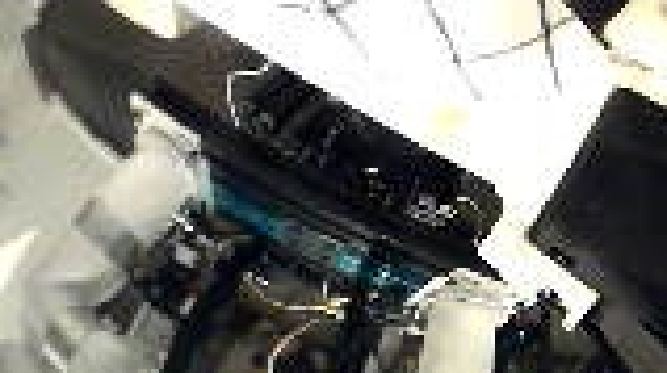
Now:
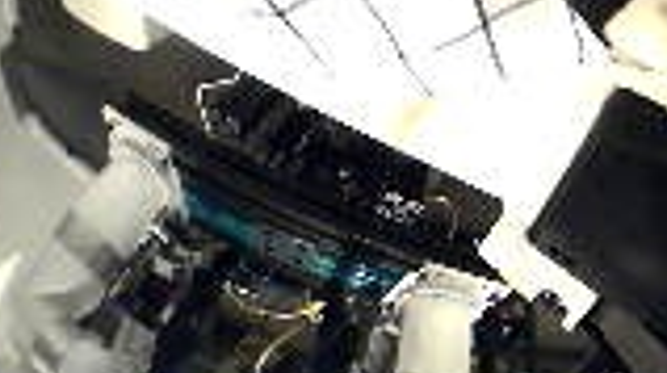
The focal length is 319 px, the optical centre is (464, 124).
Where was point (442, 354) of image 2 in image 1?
[465, 359]
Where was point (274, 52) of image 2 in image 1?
[311, 47]
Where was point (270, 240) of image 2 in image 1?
[295, 236]
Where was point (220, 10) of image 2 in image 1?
[255, 4]
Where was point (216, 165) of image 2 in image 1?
[245, 159]
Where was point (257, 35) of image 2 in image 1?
[294, 29]
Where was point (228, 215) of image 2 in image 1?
[255, 209]
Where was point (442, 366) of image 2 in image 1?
[464, 371]
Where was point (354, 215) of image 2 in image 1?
[384, 216]
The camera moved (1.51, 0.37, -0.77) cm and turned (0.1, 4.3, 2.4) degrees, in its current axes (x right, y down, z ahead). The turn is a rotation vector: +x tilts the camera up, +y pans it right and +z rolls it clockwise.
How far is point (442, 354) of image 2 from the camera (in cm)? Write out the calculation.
Match in image 1: (465, 359)
Lens distortion: too large to triangulate
Estimated depth ≈ 33.9 cm
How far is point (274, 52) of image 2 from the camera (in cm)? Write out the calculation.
Match in image 1: (311, 47)
Lens distortion: too large to triangulate
Estimated depth ≈ 28.0 cm
